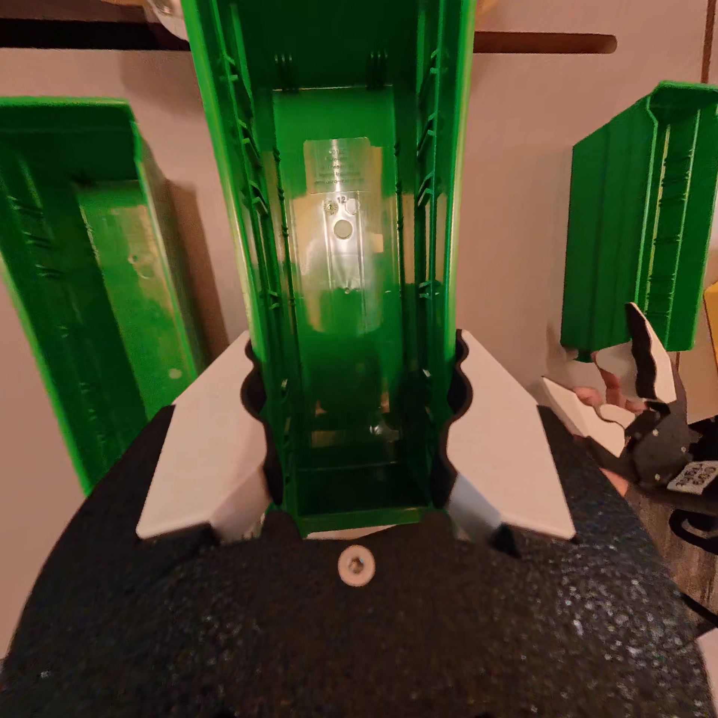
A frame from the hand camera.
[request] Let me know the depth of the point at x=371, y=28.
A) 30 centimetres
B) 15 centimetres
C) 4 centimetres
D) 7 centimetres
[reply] B
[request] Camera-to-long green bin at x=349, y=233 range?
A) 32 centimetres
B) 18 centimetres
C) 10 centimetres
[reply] B
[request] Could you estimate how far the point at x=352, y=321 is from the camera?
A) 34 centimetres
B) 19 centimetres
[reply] B
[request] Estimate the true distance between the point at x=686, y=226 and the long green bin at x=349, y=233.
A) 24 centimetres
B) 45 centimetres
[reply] B
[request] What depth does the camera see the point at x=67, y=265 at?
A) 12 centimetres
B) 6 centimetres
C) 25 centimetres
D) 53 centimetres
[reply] C
